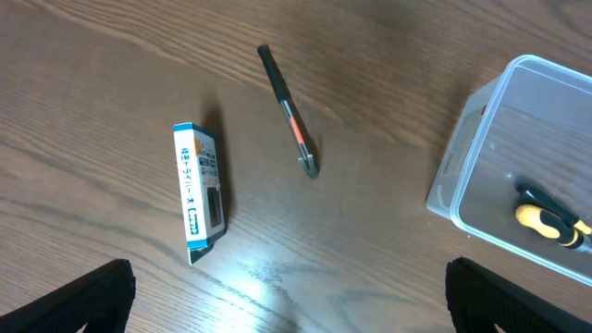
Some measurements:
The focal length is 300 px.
[request] From where this photo was taken, how far away is the spot at pixel 351,28 in mm?
[reply] 401 millimeters
[request] In three-dimensional space, how far apart are the spot at pixel 128,50 and the spot at pixel 351,28 in mm?
[reply] 305 millimeters
[request] Say the depth of the spot at pixel 228,95. Answer in mm.
[reply] 398 millimeters
[request] distance from camera to the spot at pixel 368,70 in mm?
[reply] 397 millimeters
